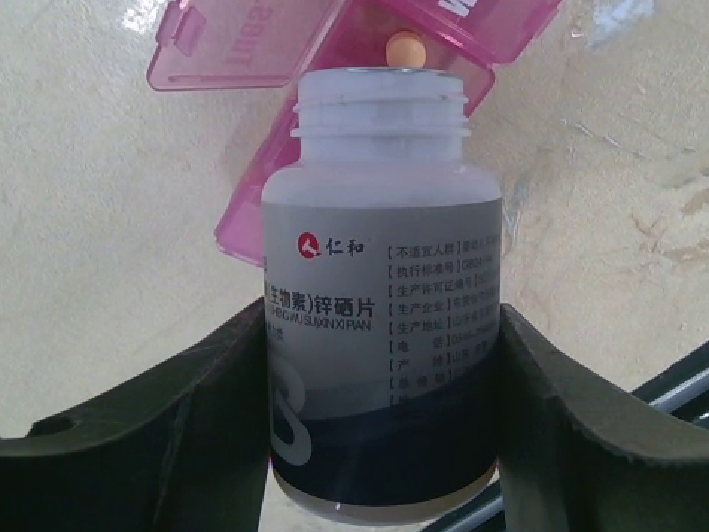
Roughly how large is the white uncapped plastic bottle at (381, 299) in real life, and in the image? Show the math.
True size ≈ 8.5 cm
Edge pixels: (381, 69), (381, 523)
Size in the image = 523 − 69 = 454 px
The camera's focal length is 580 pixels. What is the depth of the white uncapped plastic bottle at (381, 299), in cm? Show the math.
Depth = focal length × true size ÷ size in the image = 580 × 8.5 ÷ 454 = 10.9 cm
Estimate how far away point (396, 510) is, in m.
0.109
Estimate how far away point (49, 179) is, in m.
0.172
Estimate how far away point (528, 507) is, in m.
0.093
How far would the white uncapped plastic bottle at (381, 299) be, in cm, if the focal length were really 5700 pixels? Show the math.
Depth = focal length × true size ÷ size in the image = 5700 × 8.5 ÷ 454 = 106.7 cm
